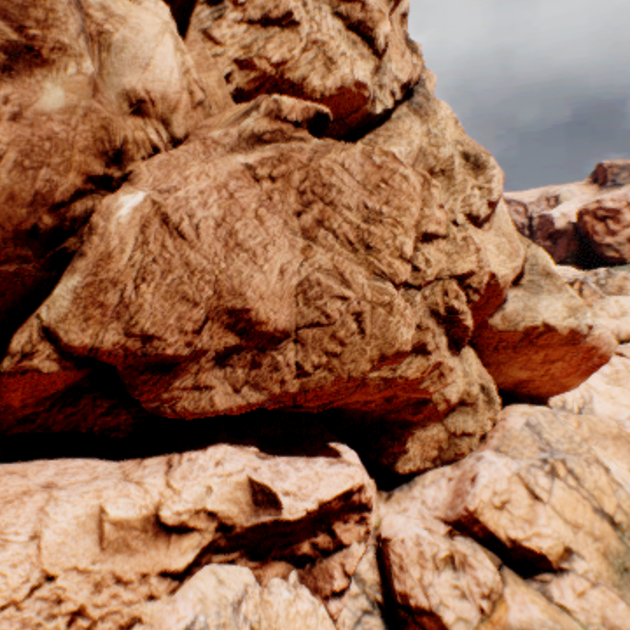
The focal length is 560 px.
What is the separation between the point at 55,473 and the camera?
51.0ft

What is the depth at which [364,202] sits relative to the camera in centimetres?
1679

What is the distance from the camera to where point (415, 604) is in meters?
19.4

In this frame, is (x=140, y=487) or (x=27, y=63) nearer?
(x=27, y=63)

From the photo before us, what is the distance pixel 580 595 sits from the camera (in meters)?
19.1

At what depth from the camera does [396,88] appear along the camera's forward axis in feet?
72.9

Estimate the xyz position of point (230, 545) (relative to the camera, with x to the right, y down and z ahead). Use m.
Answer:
(-2.47, 6.53, 16.55)

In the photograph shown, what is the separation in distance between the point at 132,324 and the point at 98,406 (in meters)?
3.76

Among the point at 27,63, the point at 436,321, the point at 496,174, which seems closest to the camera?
the point at 27,63

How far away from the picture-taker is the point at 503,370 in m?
25.0

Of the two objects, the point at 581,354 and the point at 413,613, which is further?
the point at 581,354

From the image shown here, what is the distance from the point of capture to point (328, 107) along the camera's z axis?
2030 cm

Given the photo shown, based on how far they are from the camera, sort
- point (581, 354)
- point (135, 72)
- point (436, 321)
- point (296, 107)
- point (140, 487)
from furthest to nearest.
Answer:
point (581, 354)
point (436, 321)
point (296, 107)
point (135, 72)
point (140, 487)

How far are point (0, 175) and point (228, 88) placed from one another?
422 inches

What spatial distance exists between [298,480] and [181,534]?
360 cm

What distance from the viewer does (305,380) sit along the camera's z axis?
54.1 ft

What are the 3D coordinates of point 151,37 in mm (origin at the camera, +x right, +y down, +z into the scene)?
(-4911, -8341, 15954)

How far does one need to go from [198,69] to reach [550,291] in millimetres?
16291

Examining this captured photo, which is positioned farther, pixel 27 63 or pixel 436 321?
pixel 436 321

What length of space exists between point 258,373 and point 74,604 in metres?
7.04

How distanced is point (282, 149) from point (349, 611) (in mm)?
15833

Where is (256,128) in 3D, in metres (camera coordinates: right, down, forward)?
(-1.89, -6.00, 17.41)

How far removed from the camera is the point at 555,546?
64.6 feet
